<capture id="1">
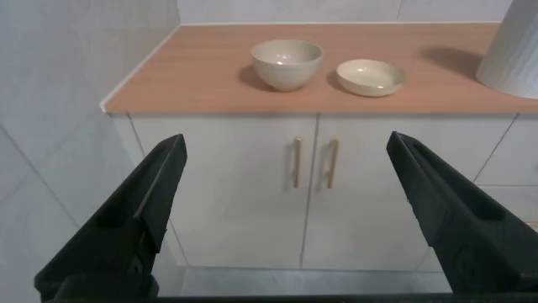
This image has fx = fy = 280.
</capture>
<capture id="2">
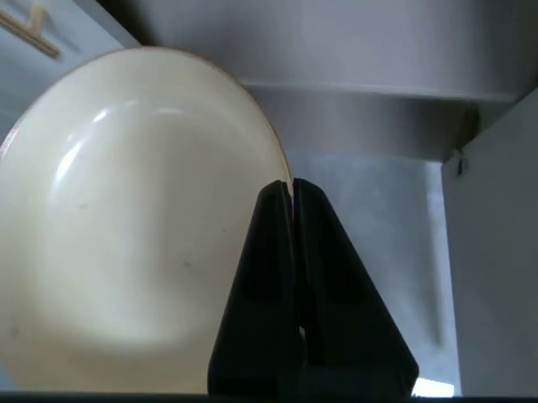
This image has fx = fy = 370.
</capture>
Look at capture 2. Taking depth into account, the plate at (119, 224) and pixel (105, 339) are 5.6 cm apart.
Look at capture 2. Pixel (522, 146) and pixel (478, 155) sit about 12.7 cm from each other.
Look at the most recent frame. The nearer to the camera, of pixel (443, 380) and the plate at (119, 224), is the plate at (119, 224).
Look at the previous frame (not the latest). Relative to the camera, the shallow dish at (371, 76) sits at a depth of 60.2 cm.
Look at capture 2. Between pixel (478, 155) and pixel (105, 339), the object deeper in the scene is pixel (478, 155).
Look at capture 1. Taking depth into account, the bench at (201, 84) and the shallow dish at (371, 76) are 36.9 cm apart.
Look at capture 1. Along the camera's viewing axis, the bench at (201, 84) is 57.1 cm out.
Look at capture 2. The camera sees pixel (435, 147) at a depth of 66.8 cm.
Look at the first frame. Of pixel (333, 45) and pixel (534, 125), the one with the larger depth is pixel (333, 45).
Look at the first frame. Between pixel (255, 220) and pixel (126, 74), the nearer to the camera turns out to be pixel (126, 74).
